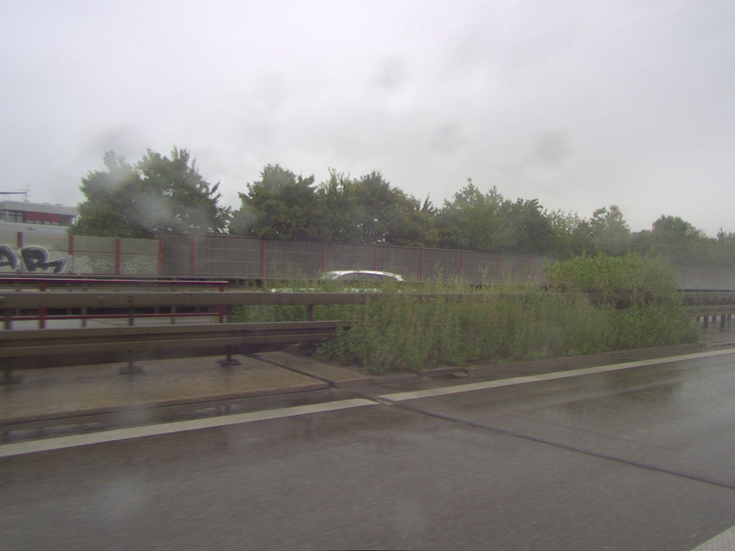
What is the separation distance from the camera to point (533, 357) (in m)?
8.44

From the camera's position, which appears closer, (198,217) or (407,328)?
(407,328)

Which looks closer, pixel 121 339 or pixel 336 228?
pixel 121 339

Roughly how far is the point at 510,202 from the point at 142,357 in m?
39.8

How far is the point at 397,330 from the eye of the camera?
287 inches

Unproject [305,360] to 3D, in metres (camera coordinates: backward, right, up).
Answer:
(-7.29, -0.99, -1.31)

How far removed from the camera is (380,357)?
6926 mm

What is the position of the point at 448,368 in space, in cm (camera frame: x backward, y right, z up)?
(-757, 135, -150)

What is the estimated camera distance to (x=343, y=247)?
3066cm

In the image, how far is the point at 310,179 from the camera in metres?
29.9

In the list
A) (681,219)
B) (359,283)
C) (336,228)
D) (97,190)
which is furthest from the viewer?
(681,219)

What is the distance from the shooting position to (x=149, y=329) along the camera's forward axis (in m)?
6.00

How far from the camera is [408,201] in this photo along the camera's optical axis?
3706 cm

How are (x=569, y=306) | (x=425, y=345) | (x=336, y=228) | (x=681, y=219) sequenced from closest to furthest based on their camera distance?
(x=425, y=345)
(x=569, y=306)
(x=336, y=228)
(x=681, y=219)

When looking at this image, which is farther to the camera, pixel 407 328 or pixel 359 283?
pixel 359 283

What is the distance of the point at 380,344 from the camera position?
6856mm

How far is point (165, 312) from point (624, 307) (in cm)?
989

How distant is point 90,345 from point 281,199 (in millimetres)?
23171

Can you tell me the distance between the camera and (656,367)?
1103 cm

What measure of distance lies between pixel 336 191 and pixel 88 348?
87.9 feet

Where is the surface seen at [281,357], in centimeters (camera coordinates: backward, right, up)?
(-746, -142, -131)

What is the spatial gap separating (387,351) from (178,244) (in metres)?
21.9

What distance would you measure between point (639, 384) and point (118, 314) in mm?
11123
